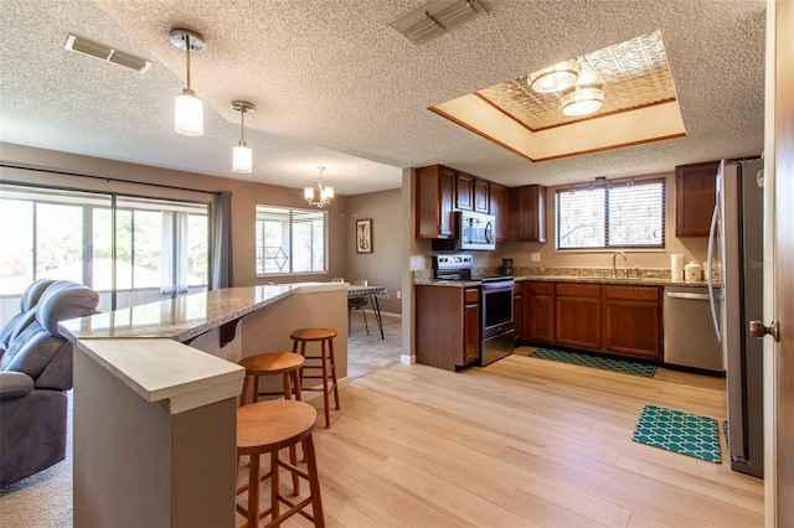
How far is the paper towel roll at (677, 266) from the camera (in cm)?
400.4
